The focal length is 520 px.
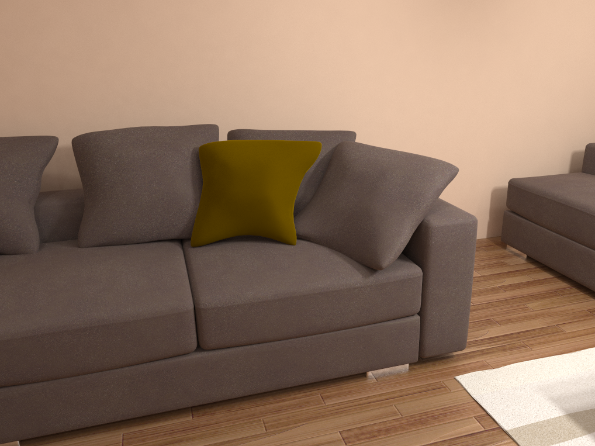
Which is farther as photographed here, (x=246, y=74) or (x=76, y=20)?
(x=246, y=74)

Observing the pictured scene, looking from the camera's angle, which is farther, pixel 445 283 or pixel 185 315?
pixel 445 283

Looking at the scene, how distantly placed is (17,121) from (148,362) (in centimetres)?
177

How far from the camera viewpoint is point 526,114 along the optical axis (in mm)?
3918

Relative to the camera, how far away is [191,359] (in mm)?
2146

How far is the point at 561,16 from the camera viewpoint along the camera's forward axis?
3.74 m

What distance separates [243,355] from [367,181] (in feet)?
3.20

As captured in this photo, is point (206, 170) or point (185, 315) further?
point (206, 170)

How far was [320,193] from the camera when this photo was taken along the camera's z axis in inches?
104

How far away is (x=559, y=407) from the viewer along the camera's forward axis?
87.3 inches

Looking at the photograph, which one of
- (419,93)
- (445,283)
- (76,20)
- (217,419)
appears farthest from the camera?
(419,93)

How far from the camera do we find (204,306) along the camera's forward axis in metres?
2.09

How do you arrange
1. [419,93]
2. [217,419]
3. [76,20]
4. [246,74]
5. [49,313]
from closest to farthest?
[49,313], [217,419], [76,20], [246,74], [419,93]

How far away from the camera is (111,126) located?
3146 millimetres

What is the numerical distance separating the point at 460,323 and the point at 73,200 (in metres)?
2.10

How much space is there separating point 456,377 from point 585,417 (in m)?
0.54

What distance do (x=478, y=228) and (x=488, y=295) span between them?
1012mm

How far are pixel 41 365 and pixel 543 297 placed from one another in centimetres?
277

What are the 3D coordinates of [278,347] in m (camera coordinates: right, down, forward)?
(-0.08, 0.54, 2.24)

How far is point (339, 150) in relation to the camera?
2729 millimetres

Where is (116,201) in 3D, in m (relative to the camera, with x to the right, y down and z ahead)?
(-0.91, -0.11, 2.61)

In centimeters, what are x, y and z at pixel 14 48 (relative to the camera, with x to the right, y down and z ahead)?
(-158, -97, 288)

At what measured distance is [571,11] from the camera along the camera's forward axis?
3.75 meters
